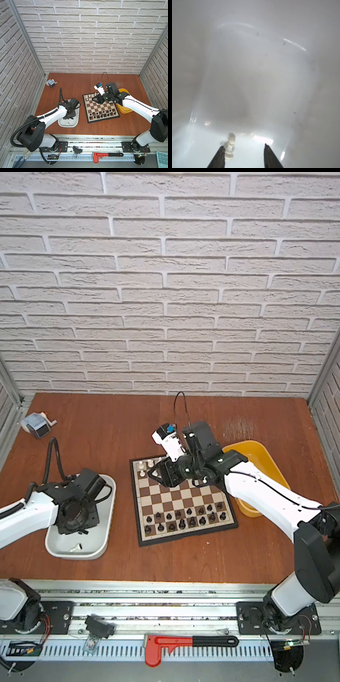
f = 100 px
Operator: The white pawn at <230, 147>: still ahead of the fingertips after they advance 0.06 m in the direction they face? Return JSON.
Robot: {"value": false}
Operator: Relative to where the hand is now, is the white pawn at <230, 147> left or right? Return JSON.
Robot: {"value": "left"}
